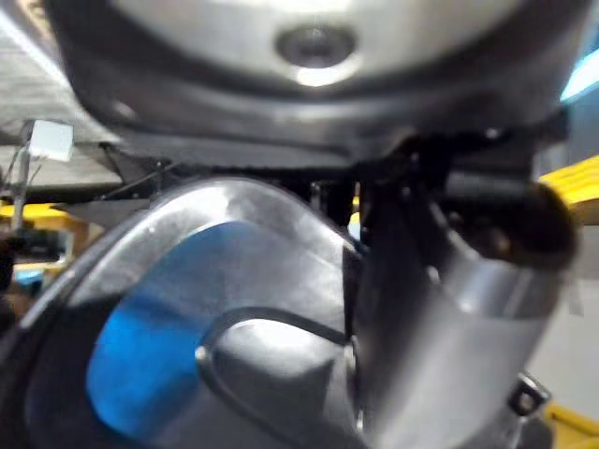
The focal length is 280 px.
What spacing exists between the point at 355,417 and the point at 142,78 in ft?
0.363

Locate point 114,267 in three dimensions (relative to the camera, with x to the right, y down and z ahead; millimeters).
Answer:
(-94, 13, 133)

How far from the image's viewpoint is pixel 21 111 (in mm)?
855

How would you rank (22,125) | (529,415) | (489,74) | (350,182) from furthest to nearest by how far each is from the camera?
(22,125) > (529,415) > (350,182) > (489,74)

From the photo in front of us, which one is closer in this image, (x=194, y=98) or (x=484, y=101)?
(x=484, y=101)

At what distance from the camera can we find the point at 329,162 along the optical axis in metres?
0.060

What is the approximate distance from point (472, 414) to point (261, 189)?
79 mm

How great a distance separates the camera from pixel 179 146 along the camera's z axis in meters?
0.061

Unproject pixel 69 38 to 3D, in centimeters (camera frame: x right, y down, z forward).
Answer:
(-6.3, -5.2, 7.0)

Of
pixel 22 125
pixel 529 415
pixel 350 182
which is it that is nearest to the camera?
pixel 350 182

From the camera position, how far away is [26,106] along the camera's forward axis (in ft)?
2.748

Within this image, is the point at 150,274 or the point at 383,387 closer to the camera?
the point at 383,387

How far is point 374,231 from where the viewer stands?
69 mm

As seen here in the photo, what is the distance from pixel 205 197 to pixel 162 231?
27mm

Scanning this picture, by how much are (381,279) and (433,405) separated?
29 mm

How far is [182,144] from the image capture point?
6.0 cm

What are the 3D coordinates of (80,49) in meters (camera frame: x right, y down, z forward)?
(-0.061, -0.050, 0.072)

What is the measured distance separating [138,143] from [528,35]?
10.7 centimetres

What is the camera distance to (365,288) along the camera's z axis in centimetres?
7.3

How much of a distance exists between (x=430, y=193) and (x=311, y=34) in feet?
0.115

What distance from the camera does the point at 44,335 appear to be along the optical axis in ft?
0.376

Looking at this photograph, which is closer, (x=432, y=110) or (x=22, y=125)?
(x=432, y=110)

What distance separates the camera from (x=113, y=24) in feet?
0.222
